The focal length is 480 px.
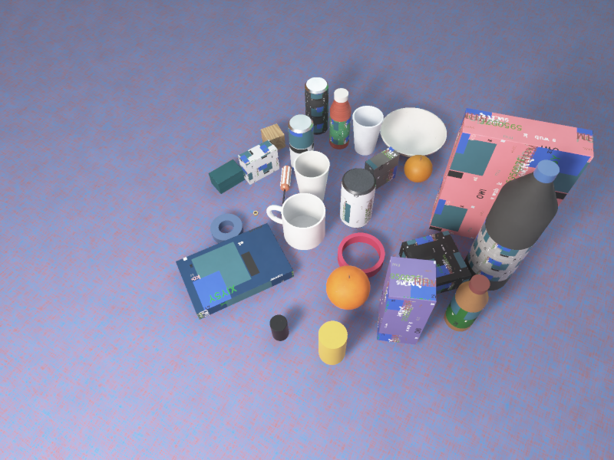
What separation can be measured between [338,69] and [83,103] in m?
0.669

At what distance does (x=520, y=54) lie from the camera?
4.232ft

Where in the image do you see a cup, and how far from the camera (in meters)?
(311, 169), 1.014 meters

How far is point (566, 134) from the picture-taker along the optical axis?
0.750m

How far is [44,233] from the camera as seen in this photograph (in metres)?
1.017

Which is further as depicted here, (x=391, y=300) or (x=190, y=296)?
(x=190, y=296)

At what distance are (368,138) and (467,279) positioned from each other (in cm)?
37.3

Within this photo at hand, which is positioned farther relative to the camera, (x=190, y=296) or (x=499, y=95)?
(x=499, y=95)

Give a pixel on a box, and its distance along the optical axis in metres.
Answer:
[502, 160], 0.784 metres

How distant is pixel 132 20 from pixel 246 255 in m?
0.914

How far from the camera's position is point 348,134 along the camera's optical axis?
1094mm

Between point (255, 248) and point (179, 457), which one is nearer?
point (179, 457)

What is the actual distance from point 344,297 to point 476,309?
0.221 m

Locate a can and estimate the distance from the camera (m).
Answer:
(317,103), 1.062 m

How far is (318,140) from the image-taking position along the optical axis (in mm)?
1139

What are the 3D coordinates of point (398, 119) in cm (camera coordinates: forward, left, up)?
(114.7, -22.0, 26.4)

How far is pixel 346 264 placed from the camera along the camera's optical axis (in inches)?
36.64

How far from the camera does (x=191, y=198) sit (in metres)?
1.056

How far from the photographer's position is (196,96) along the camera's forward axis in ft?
4.048

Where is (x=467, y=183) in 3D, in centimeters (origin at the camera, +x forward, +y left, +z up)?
(85.2, -28.6, 8.3)
